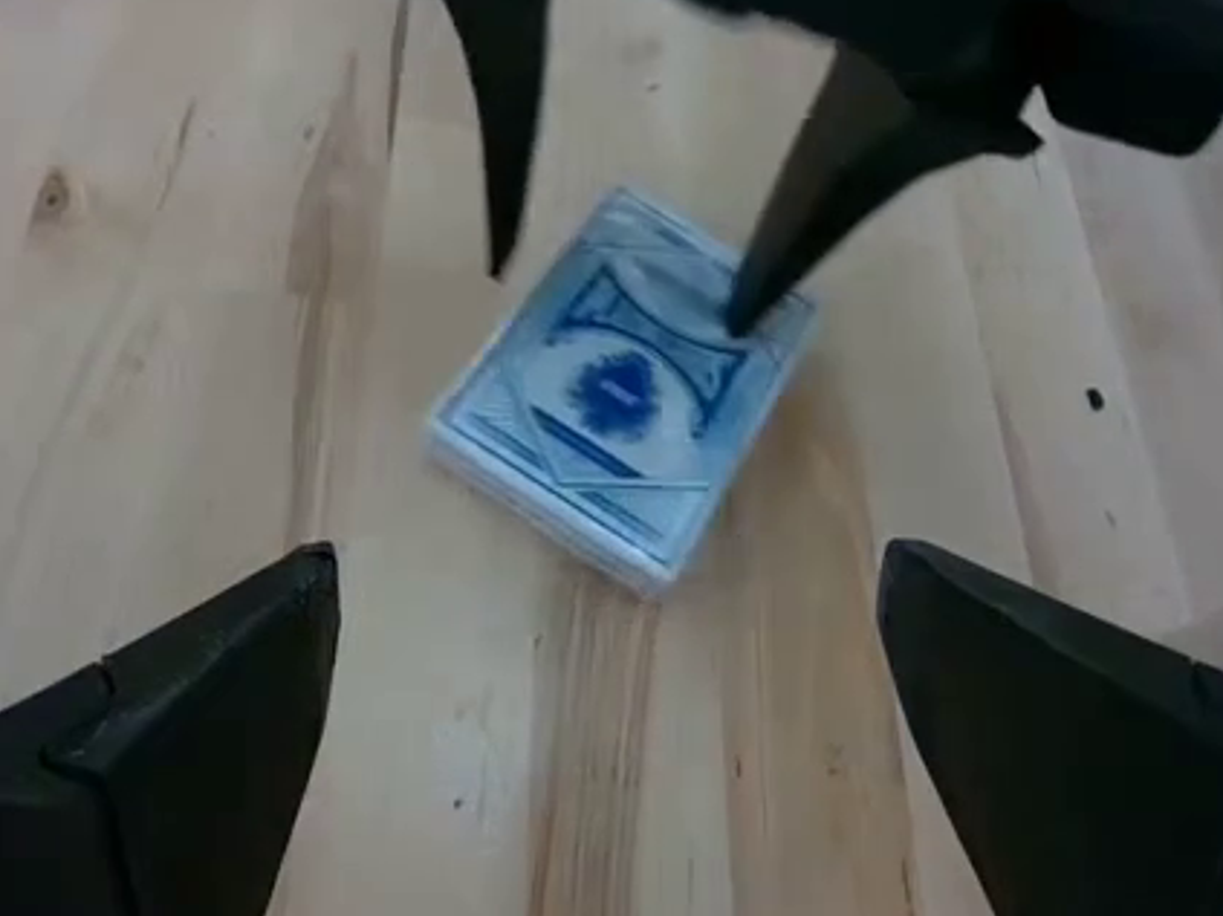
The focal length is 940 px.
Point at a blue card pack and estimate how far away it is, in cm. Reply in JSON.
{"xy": [611, 403], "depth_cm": 22.0}
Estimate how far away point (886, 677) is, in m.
0.22
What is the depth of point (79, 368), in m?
0.22
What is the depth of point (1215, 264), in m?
0.30
